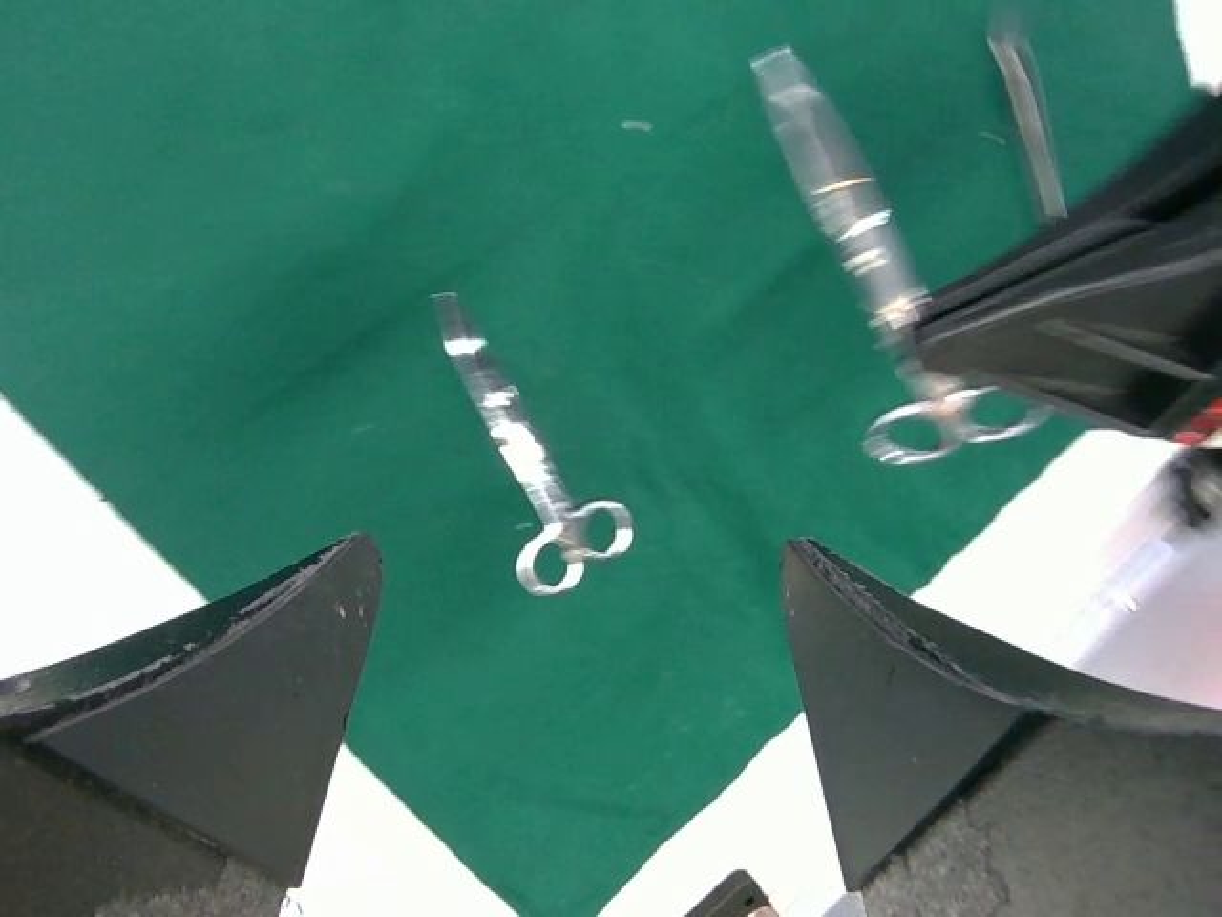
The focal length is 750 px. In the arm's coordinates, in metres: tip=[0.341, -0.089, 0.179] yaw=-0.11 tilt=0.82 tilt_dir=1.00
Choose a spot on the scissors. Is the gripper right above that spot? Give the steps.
Scissors: at (499, 402)
Where the gripper would land: (423, 444)
Error right in the image ≈ 0.031 m
Error up in the image ≈ 0.017 m
Image right, in the arm's axes = (cos(yaw), sin(yaw)) = (cos(-0.11), sin(-0.11)) = (0.994, -0.110)
Image up, in the arm's axes = (-sin(yaw), cos(yaw)) = (0.110, 0.994)
Move = error right * image right + error up * image up = 0.031 * (0.994, -0.110) + 0.017 * (0.110, 0.994) = (0.033, 0.013) m
Target = tip + move = (0.341, -0.089) + (0.033, 0.013) = (0.374, -0.076) m
Length of the move = sqrt(0.033^2 + 0.013^2) = 0.035 m
Lined up (within 0.02 m)? 0.035 >= 0.02, so no
